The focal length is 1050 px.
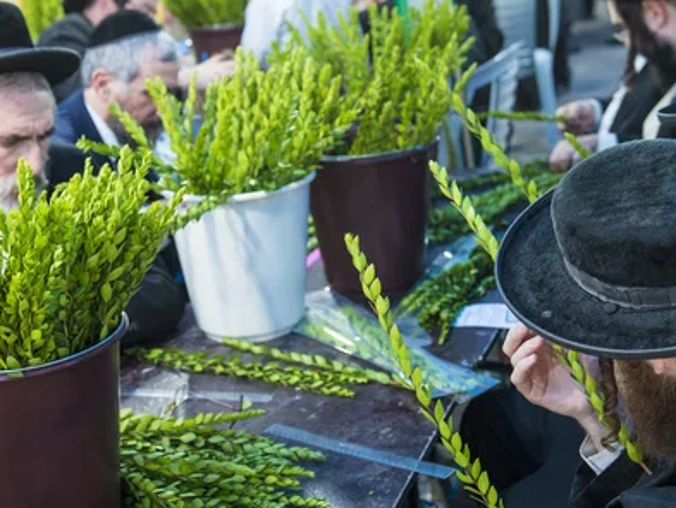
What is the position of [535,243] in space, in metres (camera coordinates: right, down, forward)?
(0.30, -0.02, 1.57)

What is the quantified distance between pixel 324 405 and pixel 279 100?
627 millimetres

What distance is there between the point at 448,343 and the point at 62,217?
101 cm

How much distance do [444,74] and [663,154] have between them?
3.88 feet

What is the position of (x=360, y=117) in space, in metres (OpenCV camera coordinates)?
(0.05, -0.31, 2.39)

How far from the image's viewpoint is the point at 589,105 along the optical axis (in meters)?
4.35

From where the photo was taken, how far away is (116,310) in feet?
5.40

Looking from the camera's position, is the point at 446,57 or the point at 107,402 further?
the point at 446,57

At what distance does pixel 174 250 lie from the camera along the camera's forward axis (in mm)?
3396

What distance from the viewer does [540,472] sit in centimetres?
269

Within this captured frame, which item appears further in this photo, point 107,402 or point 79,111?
point 79,111

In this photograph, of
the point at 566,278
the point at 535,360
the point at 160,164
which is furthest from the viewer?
the point at 160,164

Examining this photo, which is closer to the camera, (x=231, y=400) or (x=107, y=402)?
(x=107, y=402)

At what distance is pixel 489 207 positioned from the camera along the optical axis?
296 cm

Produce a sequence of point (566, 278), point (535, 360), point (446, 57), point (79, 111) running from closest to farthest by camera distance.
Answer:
1. point (566, 278)
2. point (535, 360)
3. point (446, 57)
4. point (79, 111)

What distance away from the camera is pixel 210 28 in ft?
20.3

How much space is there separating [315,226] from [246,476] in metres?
0.89

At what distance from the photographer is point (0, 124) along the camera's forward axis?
2.67 meters

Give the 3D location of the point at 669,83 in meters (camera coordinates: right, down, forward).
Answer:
(1.25, -0.64, 3.88)

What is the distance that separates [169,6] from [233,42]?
1.92 feet

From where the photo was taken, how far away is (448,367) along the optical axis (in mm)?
2172

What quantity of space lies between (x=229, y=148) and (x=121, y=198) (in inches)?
20.2

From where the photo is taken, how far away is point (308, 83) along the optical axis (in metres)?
2.26
